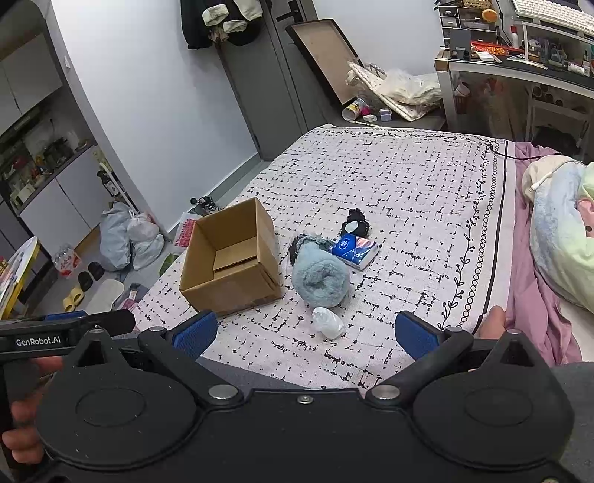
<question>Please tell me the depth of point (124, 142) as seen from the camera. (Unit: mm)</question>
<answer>1174 millimeters.</answer>
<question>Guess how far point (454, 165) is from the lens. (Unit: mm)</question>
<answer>568 millimeters.</answer>
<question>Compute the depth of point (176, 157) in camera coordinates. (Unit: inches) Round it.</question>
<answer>58 inches.</answer>
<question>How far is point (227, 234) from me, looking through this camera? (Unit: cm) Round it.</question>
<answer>60 centimeters.</answer>
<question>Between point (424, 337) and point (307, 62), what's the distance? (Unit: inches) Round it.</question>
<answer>44 inches.</answer>
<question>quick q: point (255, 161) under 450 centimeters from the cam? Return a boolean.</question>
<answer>True</answer>
